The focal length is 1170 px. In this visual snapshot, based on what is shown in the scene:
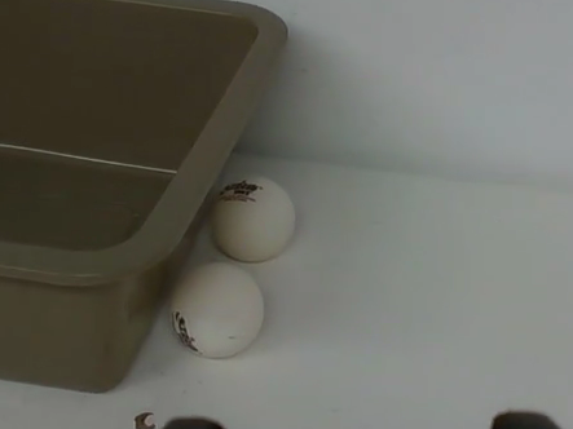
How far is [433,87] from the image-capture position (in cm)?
62.0

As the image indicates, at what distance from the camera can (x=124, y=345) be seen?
0.48 meters

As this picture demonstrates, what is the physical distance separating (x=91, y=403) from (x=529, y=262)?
221mm

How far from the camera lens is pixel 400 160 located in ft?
2.14

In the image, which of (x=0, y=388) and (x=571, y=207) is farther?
(x=571, y=207)

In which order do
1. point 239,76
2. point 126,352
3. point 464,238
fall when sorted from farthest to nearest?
1. point 464,238
2. point 239,76
3. point 126,352

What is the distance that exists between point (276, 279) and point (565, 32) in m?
0.19

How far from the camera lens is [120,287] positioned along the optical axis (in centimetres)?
44.2

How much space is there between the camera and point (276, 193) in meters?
0.56

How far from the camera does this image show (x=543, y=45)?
1.948ft

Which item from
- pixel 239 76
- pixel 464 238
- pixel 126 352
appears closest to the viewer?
pixel 126 352

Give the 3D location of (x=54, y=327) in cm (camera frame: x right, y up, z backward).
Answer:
(-9.1, -4.5, -46.6)

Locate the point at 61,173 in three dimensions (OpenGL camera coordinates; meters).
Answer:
(-0.121, 0.022, -0.638)

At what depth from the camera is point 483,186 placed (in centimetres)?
62.9

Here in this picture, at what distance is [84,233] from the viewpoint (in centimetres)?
59.0

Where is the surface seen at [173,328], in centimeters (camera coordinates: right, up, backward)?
(-5.1, -5.2, -53.3)

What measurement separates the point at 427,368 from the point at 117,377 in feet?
0.44

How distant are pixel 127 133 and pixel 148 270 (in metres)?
0.22

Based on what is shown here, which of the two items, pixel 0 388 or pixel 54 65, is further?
pixel 54 65

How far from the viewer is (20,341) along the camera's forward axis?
1.569 feet

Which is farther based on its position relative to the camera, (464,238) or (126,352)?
(464,238)

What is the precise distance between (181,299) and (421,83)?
0.646ft

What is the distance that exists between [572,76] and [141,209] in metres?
0.23
